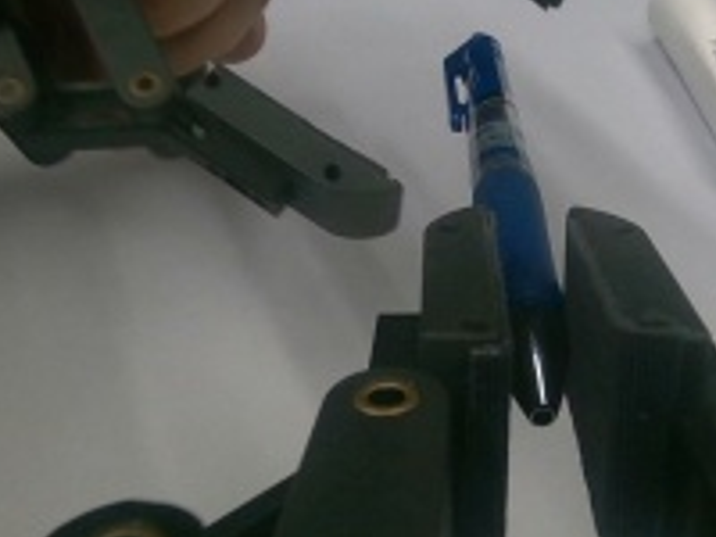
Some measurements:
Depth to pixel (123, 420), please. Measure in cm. ~21.0 centimetres
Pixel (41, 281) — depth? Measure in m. ~0.248 metres
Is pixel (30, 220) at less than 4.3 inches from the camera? nope
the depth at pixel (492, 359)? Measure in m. ~0.071 metres
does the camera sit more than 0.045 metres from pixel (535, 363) yep
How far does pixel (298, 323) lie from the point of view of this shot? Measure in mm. ~220 millimetres
